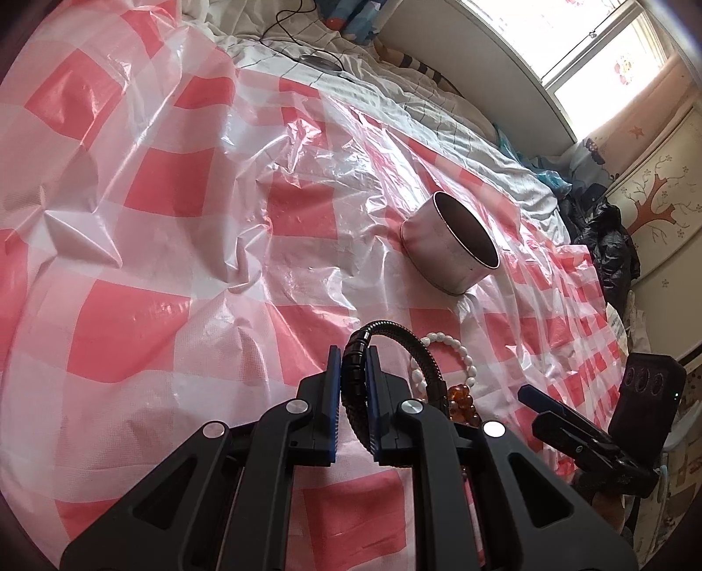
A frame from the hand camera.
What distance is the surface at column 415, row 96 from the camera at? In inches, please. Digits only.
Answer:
25.5
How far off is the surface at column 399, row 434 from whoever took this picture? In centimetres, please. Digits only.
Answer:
7.0
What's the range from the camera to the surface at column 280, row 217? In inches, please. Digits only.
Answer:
7.4
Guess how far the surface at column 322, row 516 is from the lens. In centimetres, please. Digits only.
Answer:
8.9
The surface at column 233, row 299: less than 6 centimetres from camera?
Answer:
no
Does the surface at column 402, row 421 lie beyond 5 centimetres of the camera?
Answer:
yes
